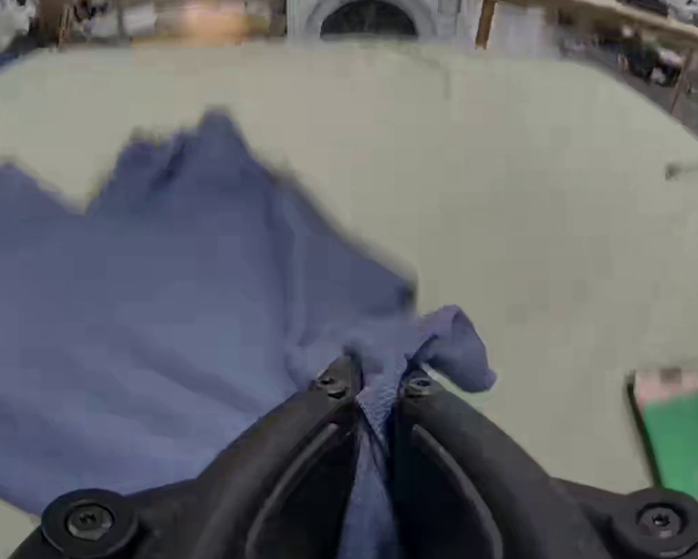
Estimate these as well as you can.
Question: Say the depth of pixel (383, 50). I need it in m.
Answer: 0.752

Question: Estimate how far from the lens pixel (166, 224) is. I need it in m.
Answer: 0.280

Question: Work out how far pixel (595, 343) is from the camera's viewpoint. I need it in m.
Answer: 0.249

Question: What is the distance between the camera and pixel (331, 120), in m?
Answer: 0.479

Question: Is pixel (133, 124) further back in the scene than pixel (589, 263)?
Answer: yep

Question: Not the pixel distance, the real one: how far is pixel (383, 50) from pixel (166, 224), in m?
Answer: 0.692

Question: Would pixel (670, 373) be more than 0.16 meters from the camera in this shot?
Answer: yep

